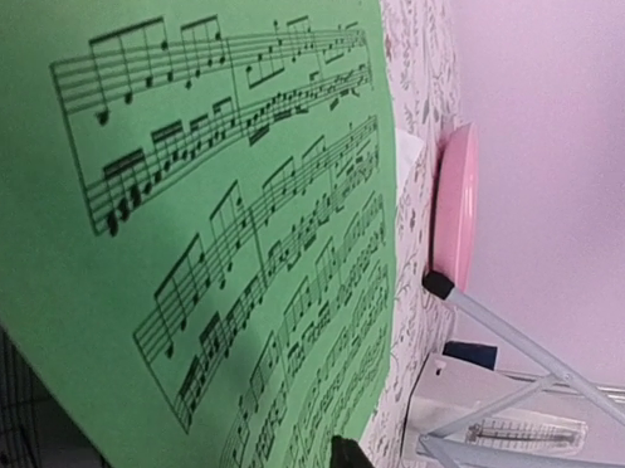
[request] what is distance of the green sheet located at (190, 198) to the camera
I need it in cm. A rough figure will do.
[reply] Looks like 8cm.
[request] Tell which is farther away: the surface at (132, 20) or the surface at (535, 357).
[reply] the surface at (535, 357)
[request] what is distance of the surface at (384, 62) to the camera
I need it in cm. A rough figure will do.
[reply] Roughly 21cm.
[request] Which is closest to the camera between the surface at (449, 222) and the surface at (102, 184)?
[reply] It looks like the surface at (102, 184) is nearer.
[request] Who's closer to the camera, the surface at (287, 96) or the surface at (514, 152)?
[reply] The surface at (287, 96), I think.
